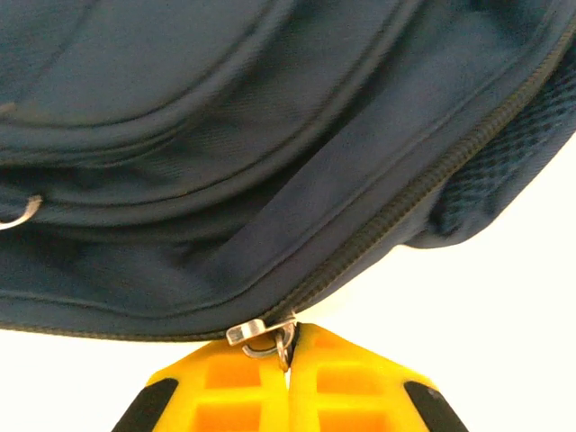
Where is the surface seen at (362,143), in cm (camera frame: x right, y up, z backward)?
(2.0, 1.9, -9.2)

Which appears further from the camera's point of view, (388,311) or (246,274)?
(388,311)

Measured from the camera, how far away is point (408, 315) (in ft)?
0.479

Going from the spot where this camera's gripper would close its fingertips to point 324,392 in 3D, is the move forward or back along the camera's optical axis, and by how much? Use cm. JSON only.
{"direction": "back", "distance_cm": 3.3}

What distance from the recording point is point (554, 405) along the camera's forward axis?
0.521 feet

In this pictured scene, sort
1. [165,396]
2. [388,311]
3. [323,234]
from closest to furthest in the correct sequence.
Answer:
[165,396] < [323,234] < [388,311]

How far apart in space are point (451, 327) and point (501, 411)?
0.146 ft

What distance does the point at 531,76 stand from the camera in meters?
0.098

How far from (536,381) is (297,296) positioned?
0.469 feet

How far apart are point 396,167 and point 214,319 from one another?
5.8 cm

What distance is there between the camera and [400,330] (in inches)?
5.70

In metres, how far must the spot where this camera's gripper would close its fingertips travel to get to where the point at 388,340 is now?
0.066

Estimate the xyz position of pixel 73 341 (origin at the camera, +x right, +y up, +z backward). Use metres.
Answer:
(-0.071, -0.042, -0.117)

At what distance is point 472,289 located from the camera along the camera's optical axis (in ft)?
0.505

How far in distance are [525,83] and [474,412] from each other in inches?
5.21

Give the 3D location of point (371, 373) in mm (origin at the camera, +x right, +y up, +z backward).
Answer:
(16, -30, -67)

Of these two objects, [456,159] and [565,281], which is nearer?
[456,159]

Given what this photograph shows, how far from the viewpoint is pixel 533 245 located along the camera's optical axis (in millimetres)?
163

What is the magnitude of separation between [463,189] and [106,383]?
0.144 m

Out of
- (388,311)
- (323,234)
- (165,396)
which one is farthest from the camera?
(388,311)

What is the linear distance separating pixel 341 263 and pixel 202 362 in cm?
3.9

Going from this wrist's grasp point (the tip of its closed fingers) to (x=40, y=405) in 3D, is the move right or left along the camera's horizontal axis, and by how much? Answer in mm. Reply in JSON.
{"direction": "left", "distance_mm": 81}

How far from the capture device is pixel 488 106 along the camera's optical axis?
0.093m

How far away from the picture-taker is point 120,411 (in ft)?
0.389

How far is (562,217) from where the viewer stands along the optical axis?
168 millimetres

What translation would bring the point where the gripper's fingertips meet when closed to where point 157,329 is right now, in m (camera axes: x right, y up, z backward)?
(-0.034, 0.005, 0.004)
